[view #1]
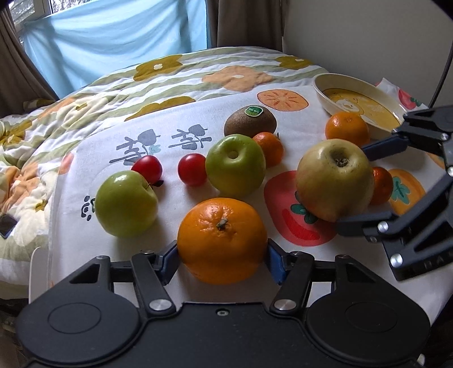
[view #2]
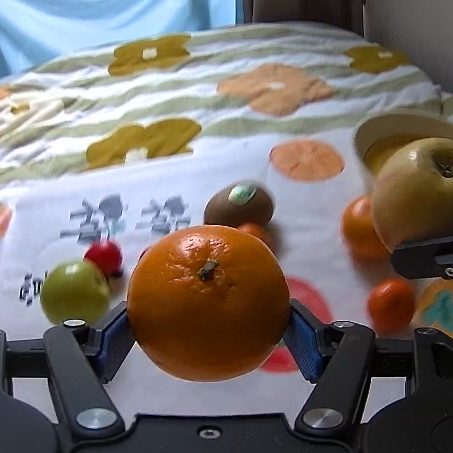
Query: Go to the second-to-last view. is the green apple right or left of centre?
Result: left
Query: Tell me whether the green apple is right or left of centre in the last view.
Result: left
